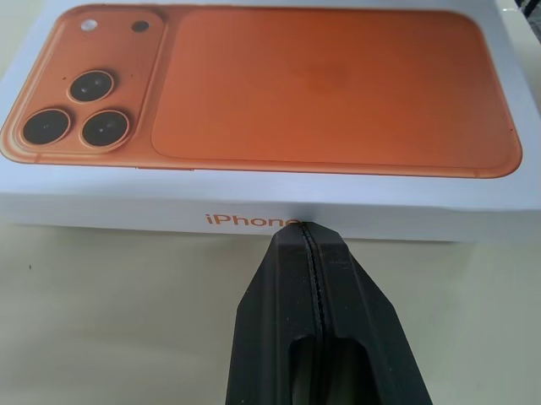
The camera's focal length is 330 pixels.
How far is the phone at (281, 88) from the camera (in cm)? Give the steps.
Physical size ≈ 15.2 cm
Edge pixels: (26, 82), (503, 95)
Size in pixels = √((503 - 26)² + (95 - 82)²) = 477 px
Depth = focal length × physical size / size in pixels = 330 × 15.2 / 477 = 10.5 cm
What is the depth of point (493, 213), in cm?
8.7
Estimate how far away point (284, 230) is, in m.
0.087
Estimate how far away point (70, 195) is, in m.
0.092
